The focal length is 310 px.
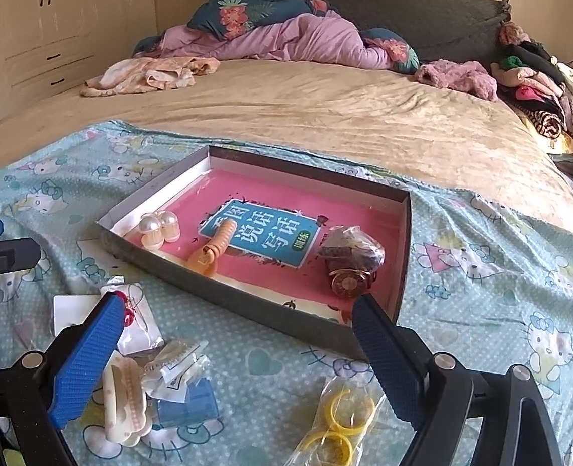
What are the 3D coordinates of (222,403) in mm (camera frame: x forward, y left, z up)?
(201, 42, -128)

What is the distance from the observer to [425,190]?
0.450 m

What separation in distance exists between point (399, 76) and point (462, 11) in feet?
2.793

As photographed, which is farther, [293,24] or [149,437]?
[293,24]

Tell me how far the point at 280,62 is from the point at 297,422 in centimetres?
143.7

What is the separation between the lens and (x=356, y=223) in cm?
37.2

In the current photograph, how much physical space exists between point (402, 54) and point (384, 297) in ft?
4.606

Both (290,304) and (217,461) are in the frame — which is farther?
(290,304)

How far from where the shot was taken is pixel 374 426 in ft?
0.630

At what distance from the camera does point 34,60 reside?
52.26 inches

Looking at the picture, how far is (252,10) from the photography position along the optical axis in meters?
1.163

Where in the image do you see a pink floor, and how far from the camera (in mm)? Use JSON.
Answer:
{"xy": [347, 215], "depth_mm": 382}

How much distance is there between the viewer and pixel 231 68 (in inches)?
45.34

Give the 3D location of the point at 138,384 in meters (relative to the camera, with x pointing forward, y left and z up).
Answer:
(0.183, 0.100, -0.111)

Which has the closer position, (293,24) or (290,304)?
(290,304)

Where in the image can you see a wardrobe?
(5, 9)

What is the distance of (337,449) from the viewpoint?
6.86 inches

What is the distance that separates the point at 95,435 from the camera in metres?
0.162

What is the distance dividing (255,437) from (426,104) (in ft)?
3.299
